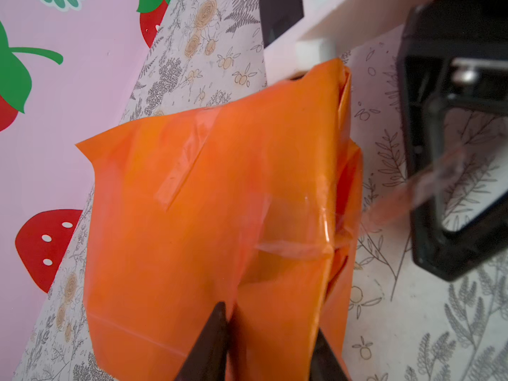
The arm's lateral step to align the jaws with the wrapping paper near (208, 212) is 0.03 m left.
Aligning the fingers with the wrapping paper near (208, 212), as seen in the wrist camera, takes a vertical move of 0.02 m up.
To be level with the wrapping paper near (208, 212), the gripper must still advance 0.03 m.
